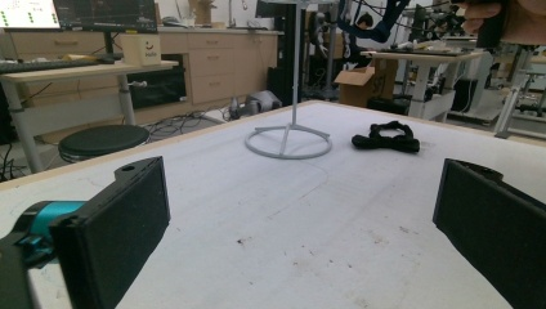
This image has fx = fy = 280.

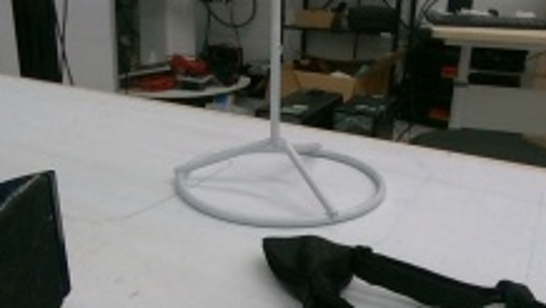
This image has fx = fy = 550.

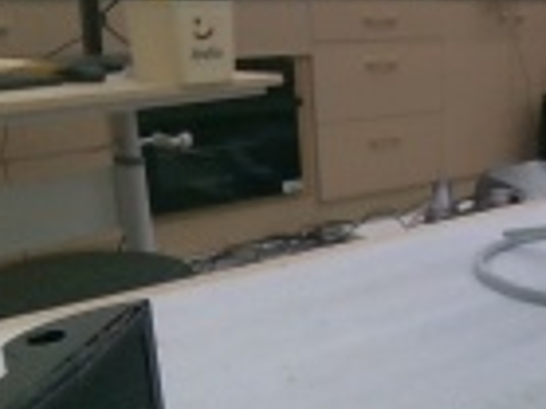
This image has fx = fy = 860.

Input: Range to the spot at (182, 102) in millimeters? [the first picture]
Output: 2791 millimeters.
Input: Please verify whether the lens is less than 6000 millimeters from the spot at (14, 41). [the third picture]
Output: Yes.
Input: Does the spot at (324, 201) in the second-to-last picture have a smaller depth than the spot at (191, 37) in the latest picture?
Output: Yes.
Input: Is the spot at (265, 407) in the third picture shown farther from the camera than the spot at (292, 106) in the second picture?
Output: No.
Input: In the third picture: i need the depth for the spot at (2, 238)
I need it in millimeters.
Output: 1970 millimeters.
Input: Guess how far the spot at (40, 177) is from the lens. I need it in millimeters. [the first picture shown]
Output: 366 millimeters.
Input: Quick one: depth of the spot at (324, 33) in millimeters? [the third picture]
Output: 2943 millimeters.
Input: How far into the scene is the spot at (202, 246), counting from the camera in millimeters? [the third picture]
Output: 2892 millimeters.
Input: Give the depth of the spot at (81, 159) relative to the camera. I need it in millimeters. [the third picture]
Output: 2592 millimeters.
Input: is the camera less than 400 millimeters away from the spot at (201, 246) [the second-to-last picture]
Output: Yes.
